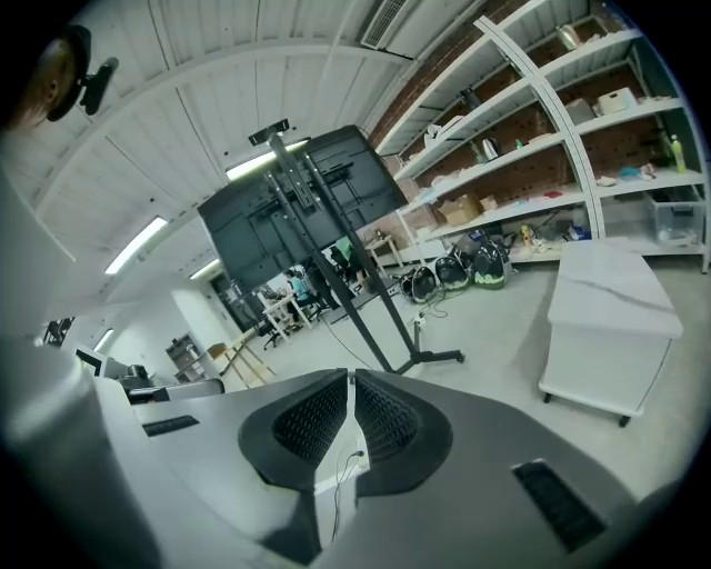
Camera-wise, the spot at pixel 432,325 or the spot at pixel 226,215, which is closer?
The spot at pixel 226,215

At what distance from the camera does the spot at pixel 234,263 appear in centimetres? No need to be exact.
Approximately 86 cm

Tell me the distance from the camera to the spot at pixel 209,346. Answer in centimetres. No need to be exact.
Approximately 314 cm

